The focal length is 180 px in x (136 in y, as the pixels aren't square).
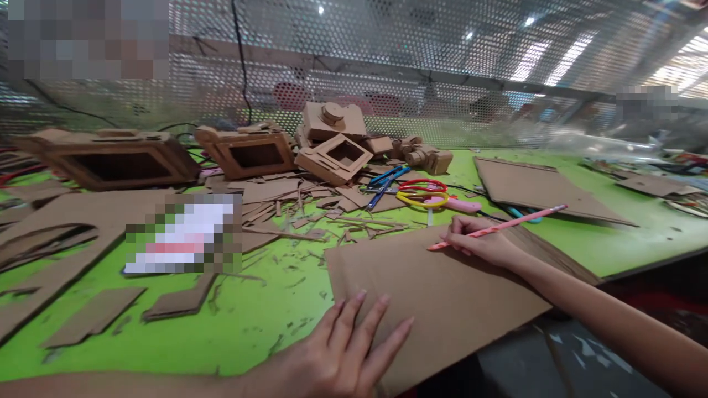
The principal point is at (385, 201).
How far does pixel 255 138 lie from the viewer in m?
0.327

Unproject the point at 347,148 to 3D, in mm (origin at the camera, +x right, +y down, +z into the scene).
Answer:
(-91, -170, 427)

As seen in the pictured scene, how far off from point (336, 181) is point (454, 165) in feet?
1.337

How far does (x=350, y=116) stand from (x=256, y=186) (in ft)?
1.026

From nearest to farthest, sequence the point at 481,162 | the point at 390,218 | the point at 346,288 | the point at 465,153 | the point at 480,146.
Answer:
1. the point at 346,288
2. the point at 390,218
3. the point at 481,162
4. the point at 465,153
5. the point at 480,146

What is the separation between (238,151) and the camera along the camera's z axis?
37.7 cm

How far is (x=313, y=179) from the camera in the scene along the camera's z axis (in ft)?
1.289

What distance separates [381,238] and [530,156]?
839 millimetres

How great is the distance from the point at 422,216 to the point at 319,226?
0.190 metres

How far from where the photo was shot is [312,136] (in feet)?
1.396

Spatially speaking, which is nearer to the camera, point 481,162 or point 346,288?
point 346,288

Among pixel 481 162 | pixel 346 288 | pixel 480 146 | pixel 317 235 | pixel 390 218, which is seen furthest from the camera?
pixel 480 146

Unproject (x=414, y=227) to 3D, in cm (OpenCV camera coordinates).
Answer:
(5.3, 6.2, 31.4)

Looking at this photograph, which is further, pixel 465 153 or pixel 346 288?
pixel 465 153

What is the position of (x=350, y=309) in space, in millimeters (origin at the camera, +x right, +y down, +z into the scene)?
(-34, 145, 178)

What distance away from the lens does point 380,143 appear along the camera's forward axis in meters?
0.481

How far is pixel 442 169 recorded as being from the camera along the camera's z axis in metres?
0.495

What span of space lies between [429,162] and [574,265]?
1.260 ft

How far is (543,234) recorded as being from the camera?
384 millimetres

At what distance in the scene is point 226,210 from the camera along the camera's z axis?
30.1 centimetres

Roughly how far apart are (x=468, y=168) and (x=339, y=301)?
572 mm

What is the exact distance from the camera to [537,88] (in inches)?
22.41

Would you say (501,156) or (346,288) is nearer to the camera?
(346,288)
